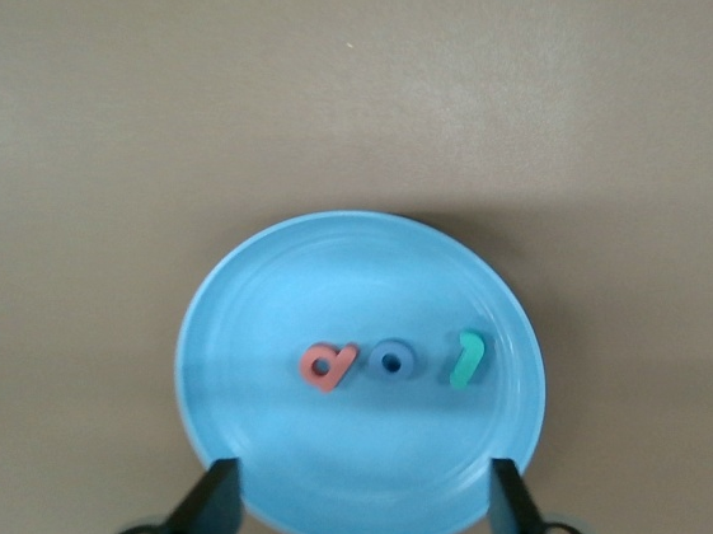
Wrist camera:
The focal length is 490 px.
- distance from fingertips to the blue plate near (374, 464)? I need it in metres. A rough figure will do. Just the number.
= 0.13
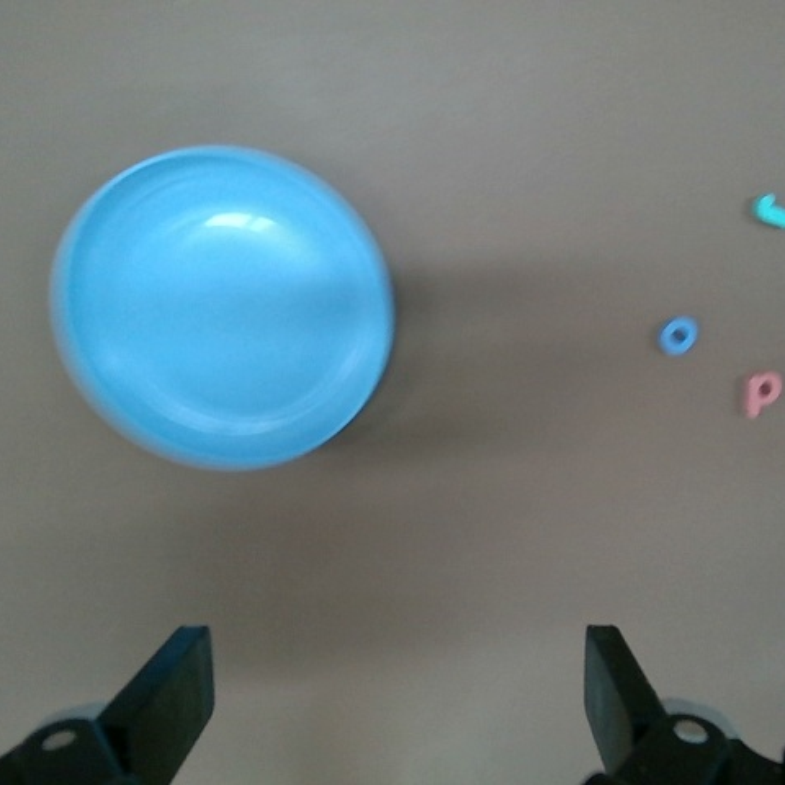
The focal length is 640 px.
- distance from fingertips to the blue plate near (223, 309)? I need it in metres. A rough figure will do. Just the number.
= 0.30
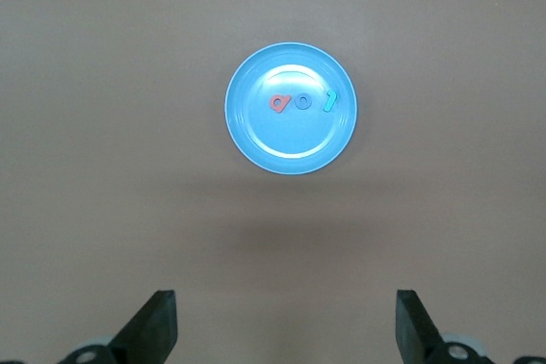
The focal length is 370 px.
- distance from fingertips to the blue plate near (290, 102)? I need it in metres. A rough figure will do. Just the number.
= 0.44
